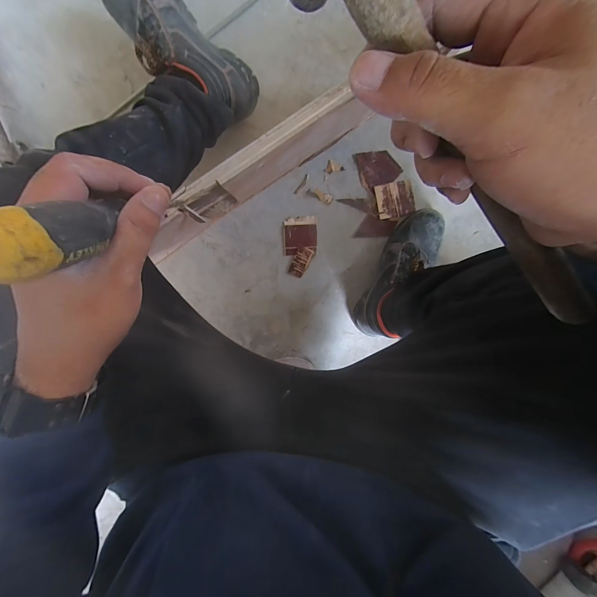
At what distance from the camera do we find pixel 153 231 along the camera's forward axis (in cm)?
18.5

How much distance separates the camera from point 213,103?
0.466m

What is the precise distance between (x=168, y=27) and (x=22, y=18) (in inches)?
14.76

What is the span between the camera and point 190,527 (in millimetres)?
208

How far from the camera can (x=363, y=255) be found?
2.065 ft

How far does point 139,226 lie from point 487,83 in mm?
185

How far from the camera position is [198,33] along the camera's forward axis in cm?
48.5

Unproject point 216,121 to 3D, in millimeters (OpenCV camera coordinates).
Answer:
(-140, -305, 484)

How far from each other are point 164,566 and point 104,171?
0.266 m

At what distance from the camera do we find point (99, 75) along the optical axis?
577 mm

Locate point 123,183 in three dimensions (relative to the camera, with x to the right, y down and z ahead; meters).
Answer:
(-0.112, -0.073, 0.180)

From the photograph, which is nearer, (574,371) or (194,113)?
(574,371)

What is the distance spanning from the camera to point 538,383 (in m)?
0.207

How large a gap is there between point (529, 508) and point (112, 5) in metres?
0.850

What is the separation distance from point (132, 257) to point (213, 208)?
29.9 cm

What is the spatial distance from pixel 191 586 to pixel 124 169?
272mm

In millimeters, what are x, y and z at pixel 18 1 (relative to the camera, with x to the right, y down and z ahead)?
(-549, -583, 552)

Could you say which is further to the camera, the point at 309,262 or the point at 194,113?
the point at 309,262

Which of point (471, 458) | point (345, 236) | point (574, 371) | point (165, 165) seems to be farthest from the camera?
point (345, 236)

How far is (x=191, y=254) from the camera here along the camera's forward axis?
621mm

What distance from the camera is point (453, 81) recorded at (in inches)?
3.94

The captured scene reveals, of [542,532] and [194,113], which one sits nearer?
[542,532]

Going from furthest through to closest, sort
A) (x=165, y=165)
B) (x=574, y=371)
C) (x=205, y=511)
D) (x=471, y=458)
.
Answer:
(x=165, y=165), (x=471, y=458), (x=205, y=511), (x=574, y=371)
